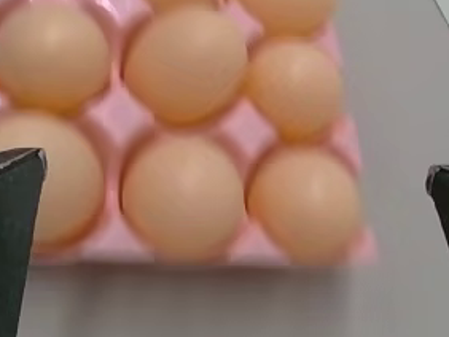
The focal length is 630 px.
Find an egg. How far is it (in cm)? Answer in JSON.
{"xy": [182, 193], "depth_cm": 19.0}
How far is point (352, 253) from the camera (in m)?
0.214
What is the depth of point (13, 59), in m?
0.200
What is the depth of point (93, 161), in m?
0.193
